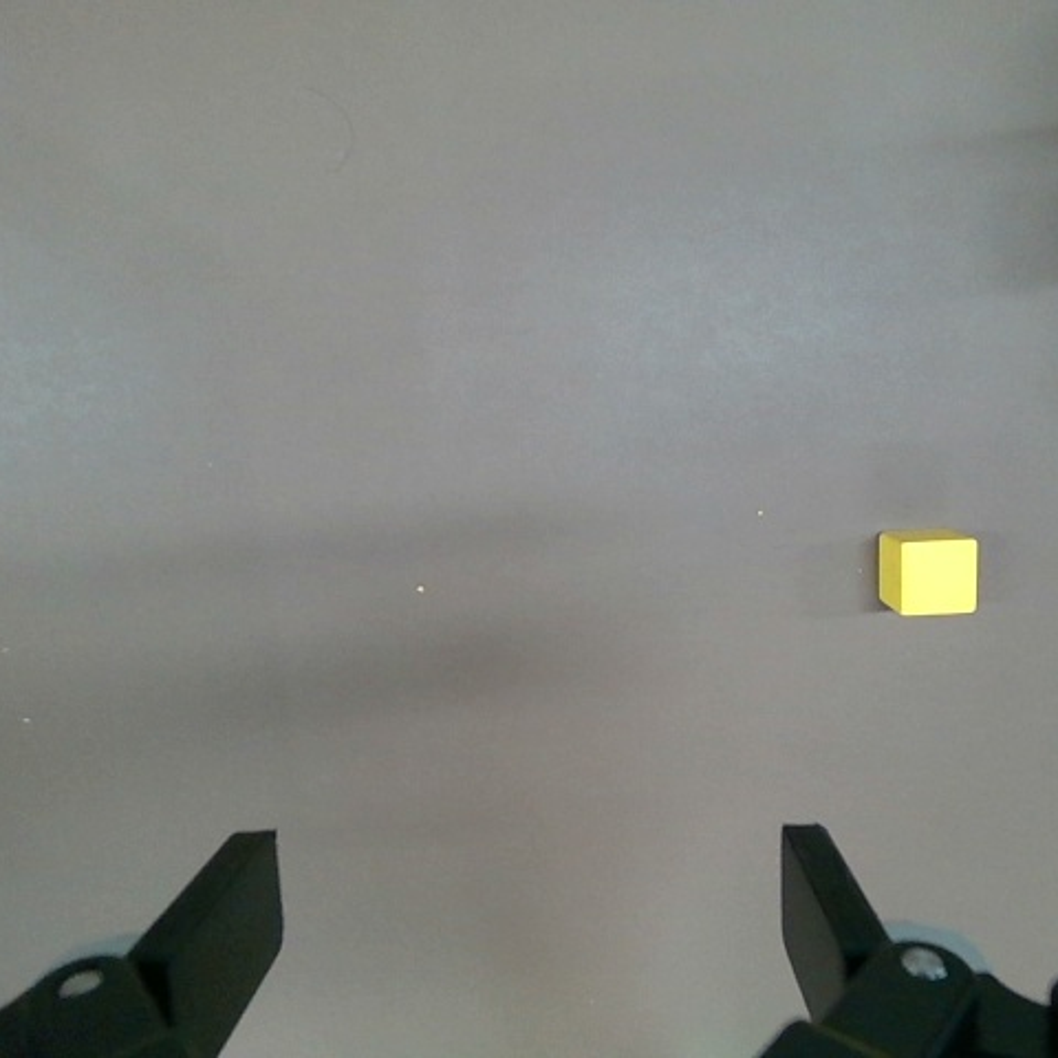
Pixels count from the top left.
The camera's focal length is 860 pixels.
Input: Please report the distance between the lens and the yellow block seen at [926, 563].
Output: approx. 0.555 meters
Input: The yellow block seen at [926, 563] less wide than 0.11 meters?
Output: yes
